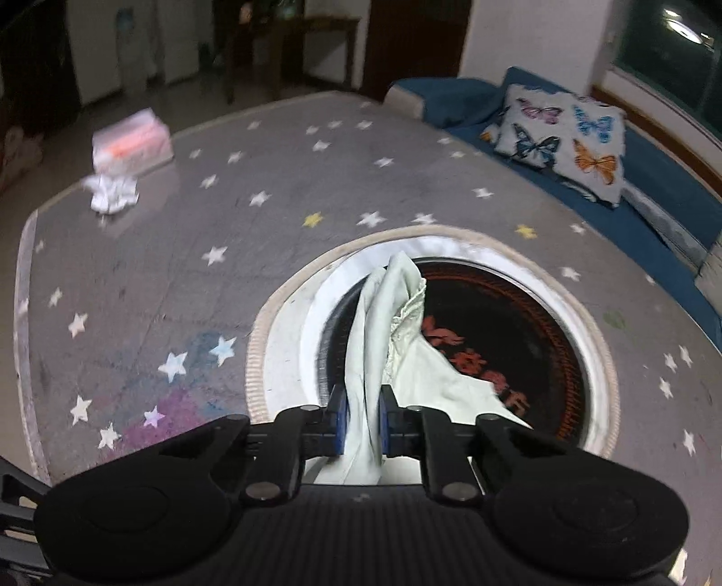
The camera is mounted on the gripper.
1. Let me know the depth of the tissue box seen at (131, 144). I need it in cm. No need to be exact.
Estimated at 35 cm.
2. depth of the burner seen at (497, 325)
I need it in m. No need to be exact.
The camera is 0.28 m from the burner seen at (497, 325).
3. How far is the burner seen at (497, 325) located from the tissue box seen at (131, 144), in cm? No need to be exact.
It's about 52 cm.
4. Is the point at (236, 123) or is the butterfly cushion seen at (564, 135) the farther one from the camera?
The butterfly cushion seen at (564, 135) is further away.
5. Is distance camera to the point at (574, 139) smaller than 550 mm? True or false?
False
